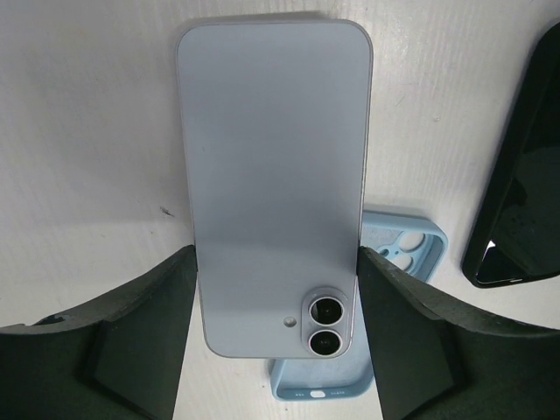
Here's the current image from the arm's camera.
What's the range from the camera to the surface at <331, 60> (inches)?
The distance between the lens and the surface at <331, 60> is 4.7 in.

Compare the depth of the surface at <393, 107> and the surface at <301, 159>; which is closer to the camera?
Looking at the surface at <393, 107> and the surface at <301, 159>, what sits nearer the lens is the surface at <301, 159>.

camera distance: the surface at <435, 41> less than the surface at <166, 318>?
No

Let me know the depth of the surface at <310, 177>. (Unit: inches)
The surface at <310, 177> appears at a camera distance of 5.3 in.

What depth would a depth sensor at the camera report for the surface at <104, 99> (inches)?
From the lens, the surface at <104, 99> is about 5.1 in away.

